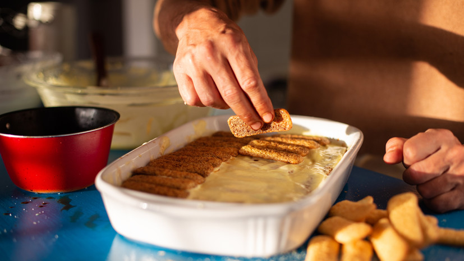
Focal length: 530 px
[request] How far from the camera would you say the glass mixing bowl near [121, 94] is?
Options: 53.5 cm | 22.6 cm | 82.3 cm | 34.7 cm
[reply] 82.3 cm
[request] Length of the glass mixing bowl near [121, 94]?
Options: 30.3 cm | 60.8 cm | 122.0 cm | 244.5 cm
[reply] 30.3 cm
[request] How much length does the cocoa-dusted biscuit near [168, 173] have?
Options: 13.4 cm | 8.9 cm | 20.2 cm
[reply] 8.9 cm
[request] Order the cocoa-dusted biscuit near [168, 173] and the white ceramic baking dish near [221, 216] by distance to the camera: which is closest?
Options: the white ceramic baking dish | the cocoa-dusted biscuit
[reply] the white ceramic baking dish
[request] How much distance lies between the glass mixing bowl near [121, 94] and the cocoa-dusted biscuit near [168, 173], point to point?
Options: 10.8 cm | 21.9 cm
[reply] 21.9 cm
